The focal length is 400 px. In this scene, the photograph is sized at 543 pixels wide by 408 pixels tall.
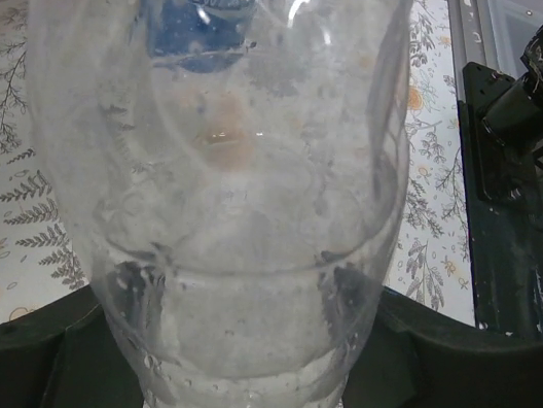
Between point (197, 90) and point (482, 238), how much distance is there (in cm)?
28.9

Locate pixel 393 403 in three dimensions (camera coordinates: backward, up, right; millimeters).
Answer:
(-82, -40, 25)

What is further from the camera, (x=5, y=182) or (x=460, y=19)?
(x=460, y=19)

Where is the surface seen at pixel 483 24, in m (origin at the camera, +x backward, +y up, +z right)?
(-0.567, 0.245, 0.290)

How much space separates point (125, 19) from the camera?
0.294 meters

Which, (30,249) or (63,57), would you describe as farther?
(63,57)

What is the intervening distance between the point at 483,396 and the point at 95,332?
74 mm

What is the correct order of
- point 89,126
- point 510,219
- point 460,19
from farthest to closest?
point 460,19
point 510,219
point 89,126

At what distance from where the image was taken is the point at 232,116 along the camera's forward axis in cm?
28.7

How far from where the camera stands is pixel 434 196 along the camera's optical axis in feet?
1.264

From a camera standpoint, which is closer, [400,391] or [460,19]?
[400,391]

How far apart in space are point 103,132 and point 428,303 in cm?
28.0

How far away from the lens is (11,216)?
10.21 inches

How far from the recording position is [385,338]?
86 millimetres

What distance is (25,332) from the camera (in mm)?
72

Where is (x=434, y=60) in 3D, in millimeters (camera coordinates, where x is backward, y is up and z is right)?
(-490, 170, 193)

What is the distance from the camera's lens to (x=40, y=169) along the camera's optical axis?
0.281m

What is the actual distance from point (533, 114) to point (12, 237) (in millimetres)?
463

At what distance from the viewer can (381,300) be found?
9.9 centimetres

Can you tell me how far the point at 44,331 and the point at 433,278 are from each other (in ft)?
1.060

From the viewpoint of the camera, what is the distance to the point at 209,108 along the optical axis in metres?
0.286

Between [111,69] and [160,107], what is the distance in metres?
0.051

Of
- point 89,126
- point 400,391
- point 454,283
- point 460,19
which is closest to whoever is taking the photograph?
point 400,391
